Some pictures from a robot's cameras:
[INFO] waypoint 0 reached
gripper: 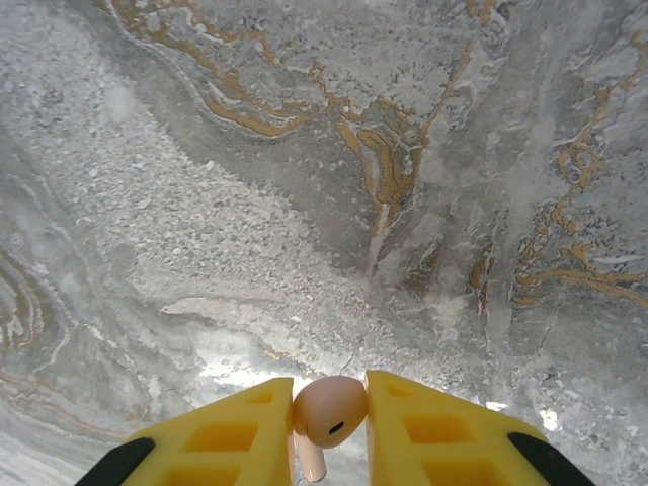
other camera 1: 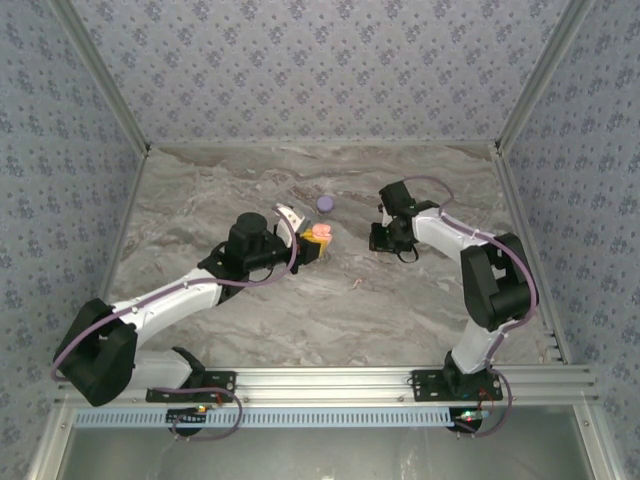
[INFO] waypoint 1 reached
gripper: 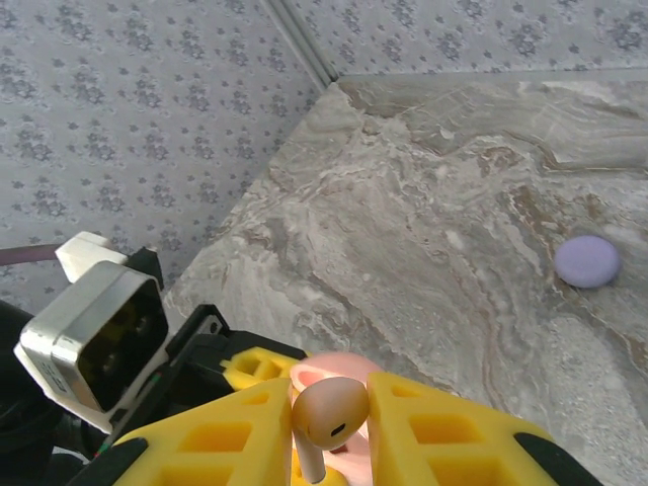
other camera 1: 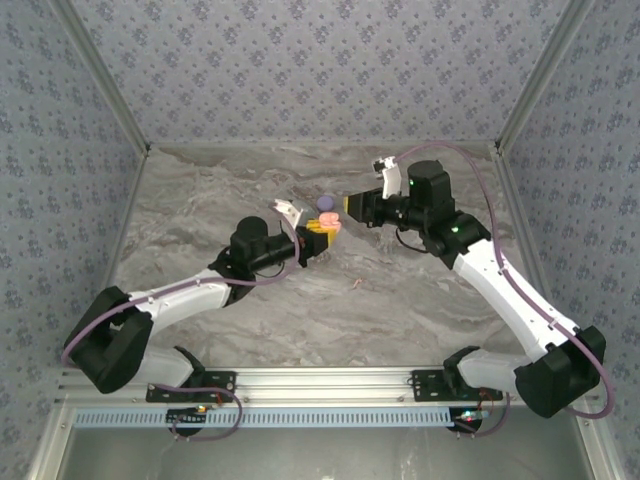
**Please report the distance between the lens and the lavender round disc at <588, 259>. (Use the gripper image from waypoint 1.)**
34.7 centimetres.

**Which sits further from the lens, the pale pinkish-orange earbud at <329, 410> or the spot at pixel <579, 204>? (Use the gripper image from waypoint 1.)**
The spot at pixel <579, 204>.

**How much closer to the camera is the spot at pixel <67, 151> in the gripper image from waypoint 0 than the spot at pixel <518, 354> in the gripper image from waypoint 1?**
21.0 centimetres.

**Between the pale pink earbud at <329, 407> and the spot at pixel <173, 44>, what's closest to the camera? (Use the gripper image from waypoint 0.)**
The pale pink earbud at <329, 407>.

